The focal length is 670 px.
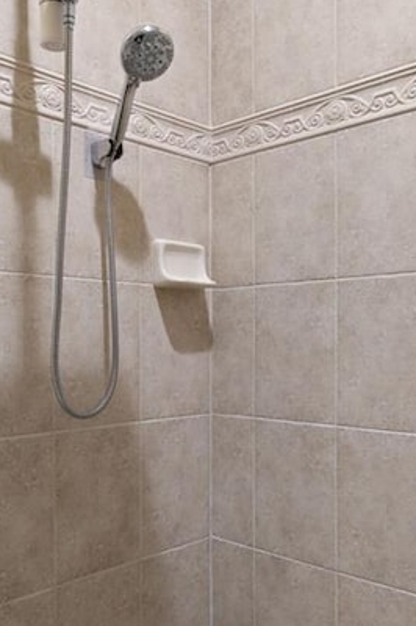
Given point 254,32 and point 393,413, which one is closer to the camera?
point 393,413

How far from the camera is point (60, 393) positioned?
4.18ft

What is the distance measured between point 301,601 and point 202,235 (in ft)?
2.89

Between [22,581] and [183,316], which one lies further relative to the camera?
[183,316]

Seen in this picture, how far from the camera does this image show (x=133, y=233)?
1.51 m

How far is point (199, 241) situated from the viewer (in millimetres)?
1656

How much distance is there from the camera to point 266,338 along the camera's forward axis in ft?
5.07

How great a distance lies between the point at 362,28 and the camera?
1397mm

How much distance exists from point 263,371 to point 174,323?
0.79ft

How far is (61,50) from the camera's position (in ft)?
4.37

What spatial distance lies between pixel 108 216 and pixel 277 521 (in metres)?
0.78

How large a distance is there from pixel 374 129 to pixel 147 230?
536mm

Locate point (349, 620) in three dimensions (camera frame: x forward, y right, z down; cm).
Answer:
(136, 30, 64)

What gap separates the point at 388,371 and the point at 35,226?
2.46ft

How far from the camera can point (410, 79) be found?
1311 mm

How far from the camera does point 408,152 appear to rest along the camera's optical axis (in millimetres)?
1310

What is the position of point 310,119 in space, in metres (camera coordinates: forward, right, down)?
(1.48, 0.22, -0.41)

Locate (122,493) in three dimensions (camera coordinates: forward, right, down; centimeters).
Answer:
(145, -19, 40)

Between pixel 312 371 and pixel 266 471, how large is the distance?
10.7 inches

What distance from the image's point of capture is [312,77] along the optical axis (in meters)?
1.48
